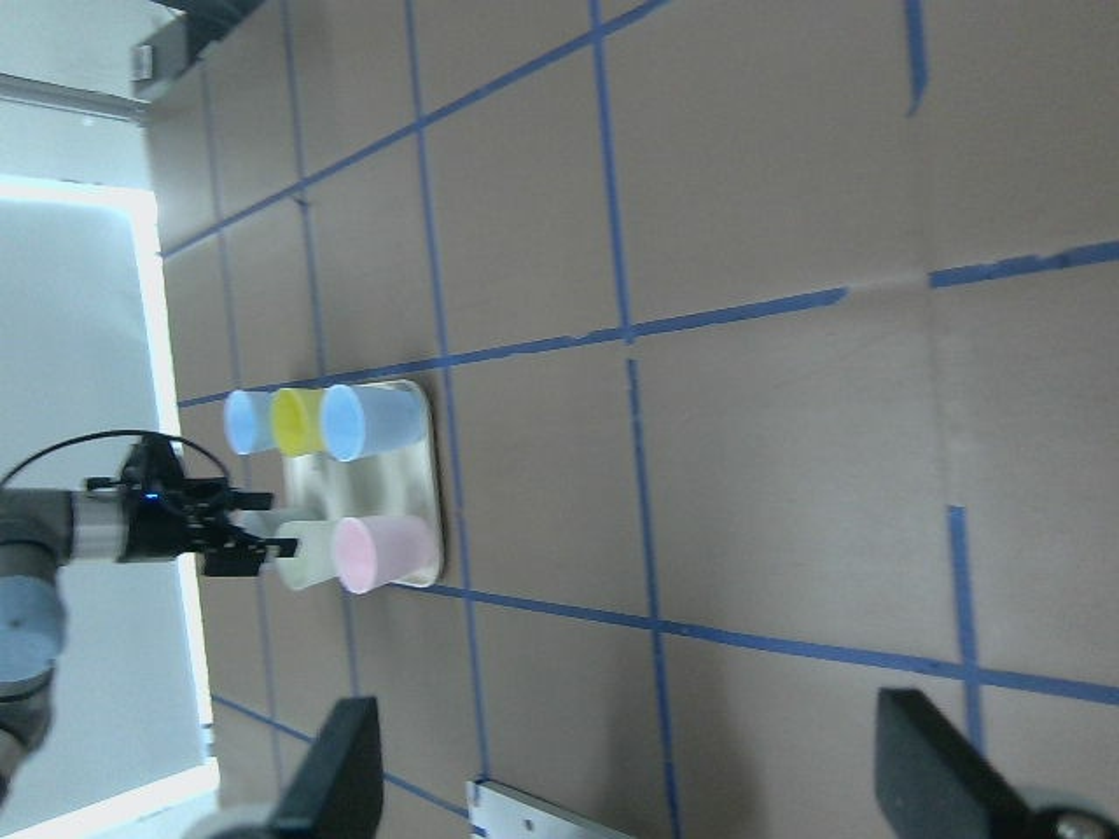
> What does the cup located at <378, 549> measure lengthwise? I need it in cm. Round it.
11 cm
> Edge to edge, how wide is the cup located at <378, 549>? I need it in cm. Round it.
7 cm
